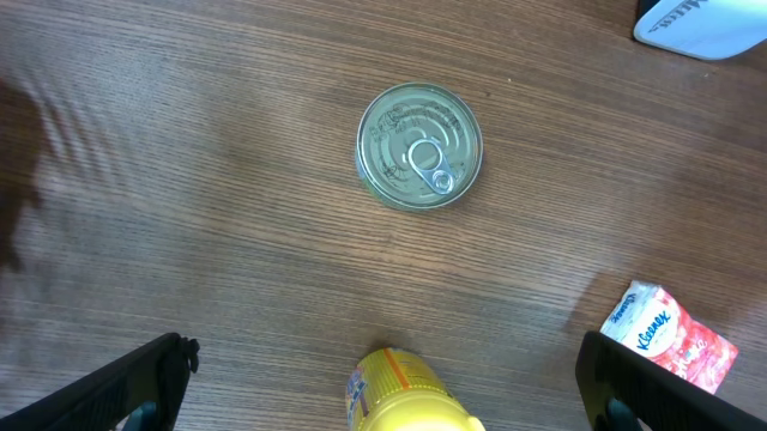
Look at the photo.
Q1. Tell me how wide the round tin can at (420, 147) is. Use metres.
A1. 0.075 m

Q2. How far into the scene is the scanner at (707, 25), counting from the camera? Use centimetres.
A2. 26.3 cm

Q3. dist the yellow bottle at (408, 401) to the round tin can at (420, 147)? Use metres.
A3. 0.137 m

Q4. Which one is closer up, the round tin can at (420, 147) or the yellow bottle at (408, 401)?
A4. the yellow bottle

